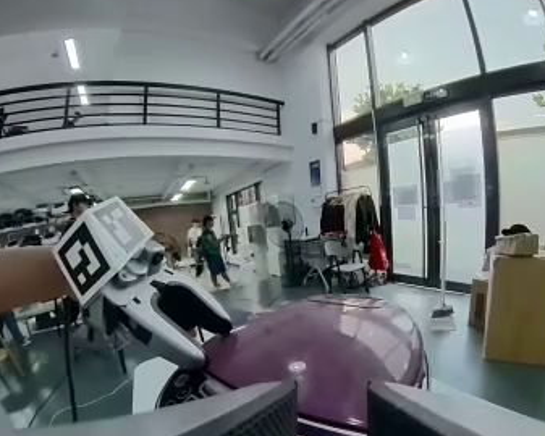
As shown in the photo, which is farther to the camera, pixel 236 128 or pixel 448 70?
pixel 236 128

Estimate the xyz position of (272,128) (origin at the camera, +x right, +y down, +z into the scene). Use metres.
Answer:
(-0.041, -1.889, 5.217)

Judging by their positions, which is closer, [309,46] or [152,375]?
[152,375]

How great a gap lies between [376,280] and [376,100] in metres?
2.87

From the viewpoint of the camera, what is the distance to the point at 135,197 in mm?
6771

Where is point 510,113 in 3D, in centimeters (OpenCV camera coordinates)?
(253.2, -134.4, 189.9)

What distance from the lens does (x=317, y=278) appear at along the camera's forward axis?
411.1cm

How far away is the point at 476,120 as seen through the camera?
7.406 ft

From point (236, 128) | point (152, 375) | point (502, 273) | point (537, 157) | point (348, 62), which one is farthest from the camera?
point (236, 128)

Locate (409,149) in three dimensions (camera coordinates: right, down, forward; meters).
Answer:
(1.876, -1.045, 3.104)

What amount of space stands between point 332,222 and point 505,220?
249.9cm

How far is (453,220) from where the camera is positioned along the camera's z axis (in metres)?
2.58

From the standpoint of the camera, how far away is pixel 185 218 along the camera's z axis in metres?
7.19

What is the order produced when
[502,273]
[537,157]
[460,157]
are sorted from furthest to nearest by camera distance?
[460,157], [537,157], [502,273]

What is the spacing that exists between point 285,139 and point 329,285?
311.7 cm

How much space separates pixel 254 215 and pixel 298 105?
2.54m

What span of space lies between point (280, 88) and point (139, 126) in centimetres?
303.1

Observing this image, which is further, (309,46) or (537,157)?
(309,46)

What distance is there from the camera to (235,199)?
22.506 feet

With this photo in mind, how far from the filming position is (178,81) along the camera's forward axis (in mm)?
4335

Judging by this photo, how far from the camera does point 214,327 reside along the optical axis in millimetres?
292

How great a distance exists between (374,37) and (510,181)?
3.19 metres

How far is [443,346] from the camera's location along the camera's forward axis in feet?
4.99
